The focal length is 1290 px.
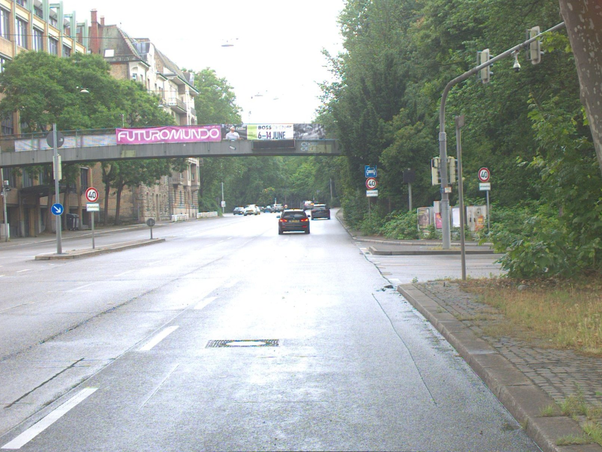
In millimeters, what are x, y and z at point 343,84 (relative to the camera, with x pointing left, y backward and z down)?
(-2356, -71135, -7721)

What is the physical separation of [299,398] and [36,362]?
3.99 meters

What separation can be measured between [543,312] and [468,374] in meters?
4.74

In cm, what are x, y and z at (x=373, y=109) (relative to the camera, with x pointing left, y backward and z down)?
(-355, -6310, -565)

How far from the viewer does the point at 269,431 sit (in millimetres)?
8956

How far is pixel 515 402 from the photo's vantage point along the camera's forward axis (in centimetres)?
966

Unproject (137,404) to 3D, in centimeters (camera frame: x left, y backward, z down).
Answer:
(129, -1017, 139)

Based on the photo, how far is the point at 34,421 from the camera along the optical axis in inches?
370

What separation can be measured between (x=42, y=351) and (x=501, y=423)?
263 inches

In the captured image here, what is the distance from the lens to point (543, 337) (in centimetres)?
1328

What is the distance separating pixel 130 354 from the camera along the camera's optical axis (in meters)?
13.8

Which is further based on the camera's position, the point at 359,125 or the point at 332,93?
the point at 332,93

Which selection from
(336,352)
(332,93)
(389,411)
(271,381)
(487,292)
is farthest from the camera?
(332,93)

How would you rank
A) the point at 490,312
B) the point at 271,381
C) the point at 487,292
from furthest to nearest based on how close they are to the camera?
the point at 487,292 > the point at 490,312 > the point at 271,381

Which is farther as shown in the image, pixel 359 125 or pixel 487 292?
pixel 359 125

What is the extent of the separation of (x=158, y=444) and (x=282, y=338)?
685 centimetres

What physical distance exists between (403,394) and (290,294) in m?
12.9

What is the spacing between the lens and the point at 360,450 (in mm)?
8249

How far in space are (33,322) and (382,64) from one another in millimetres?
47671

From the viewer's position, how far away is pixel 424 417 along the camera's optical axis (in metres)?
9.49

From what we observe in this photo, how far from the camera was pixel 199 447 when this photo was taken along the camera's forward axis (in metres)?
8.30

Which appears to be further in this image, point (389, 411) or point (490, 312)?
point (490, 312)

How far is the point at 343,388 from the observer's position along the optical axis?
439 inches
